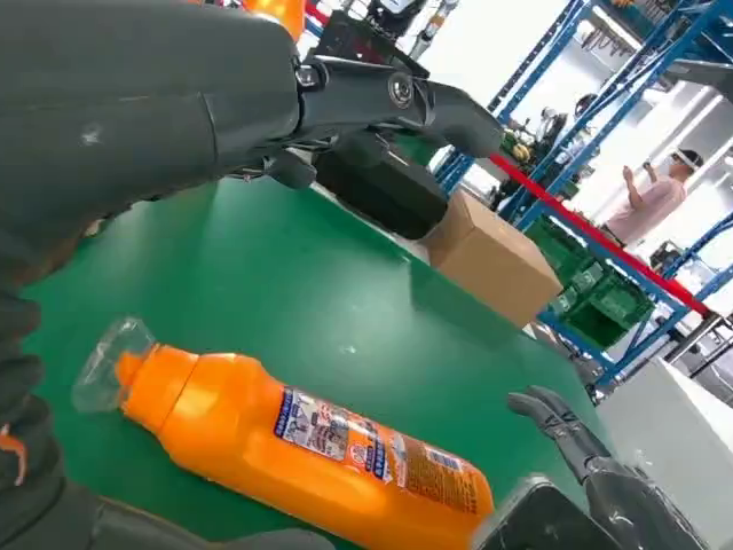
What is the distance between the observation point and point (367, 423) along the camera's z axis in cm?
35.4

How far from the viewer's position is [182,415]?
0.290 m

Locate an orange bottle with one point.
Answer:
[297, 440]

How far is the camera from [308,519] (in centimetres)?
31.1

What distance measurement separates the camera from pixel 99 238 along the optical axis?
42.6cm

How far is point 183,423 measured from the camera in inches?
11.40

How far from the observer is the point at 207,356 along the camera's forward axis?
12.51 inches
